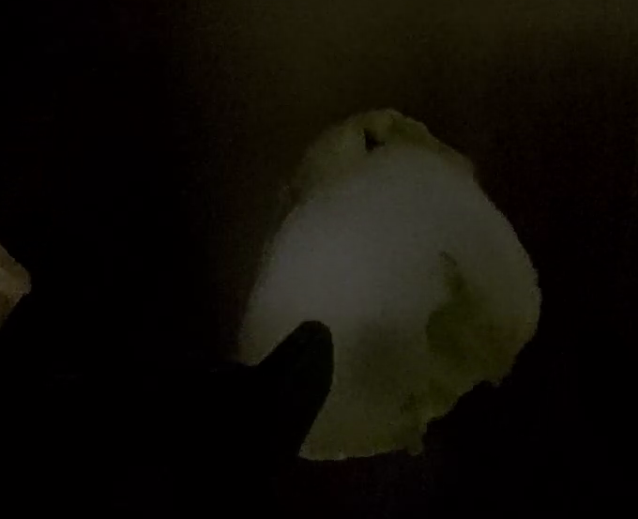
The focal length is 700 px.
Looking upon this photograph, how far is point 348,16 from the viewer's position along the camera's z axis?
7.96 inches

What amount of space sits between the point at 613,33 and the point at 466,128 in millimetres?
52

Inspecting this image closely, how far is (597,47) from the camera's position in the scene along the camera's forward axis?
0.598 ft

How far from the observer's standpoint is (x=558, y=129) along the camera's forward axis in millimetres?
191

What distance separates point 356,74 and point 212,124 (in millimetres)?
50

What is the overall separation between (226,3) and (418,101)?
0.232ft

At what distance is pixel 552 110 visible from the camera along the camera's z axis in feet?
0.624

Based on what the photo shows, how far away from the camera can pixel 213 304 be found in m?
0.236

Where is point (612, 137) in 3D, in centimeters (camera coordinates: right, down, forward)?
(8.4, -3.5, 18.6)

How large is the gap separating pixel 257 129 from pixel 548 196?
9.2 cm

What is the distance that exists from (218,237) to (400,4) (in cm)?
9.5

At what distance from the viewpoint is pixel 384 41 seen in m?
0.201

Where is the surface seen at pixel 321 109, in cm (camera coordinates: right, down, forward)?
(0.0, -4.5, 21.1)

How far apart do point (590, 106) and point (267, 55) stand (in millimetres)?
100

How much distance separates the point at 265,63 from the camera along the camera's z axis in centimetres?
21.3

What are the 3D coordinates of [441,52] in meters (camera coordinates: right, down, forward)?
(0.035, -0.061, 0.196)

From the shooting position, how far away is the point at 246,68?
0.707 ft

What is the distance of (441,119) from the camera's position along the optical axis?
200 millimetres
